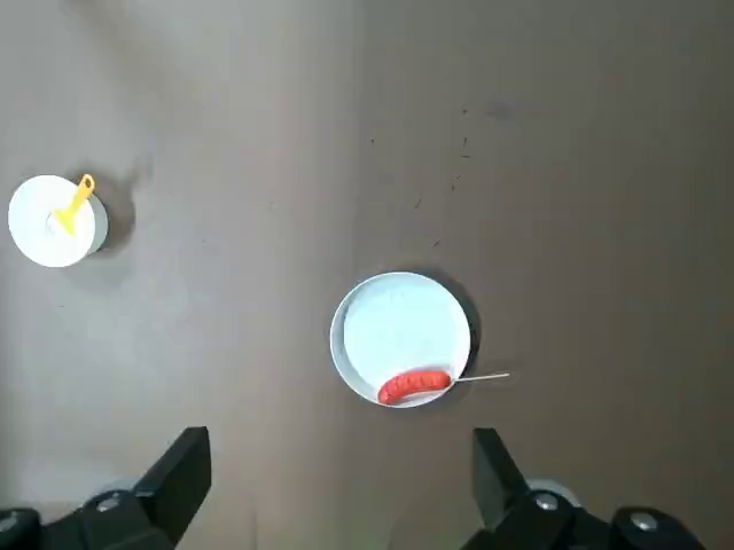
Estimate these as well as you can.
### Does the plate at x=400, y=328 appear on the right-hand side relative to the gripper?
yes

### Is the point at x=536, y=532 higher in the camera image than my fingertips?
no

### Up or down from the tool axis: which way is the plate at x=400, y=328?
down

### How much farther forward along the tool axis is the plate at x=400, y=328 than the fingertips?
17.2 inches

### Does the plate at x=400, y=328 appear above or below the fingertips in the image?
above

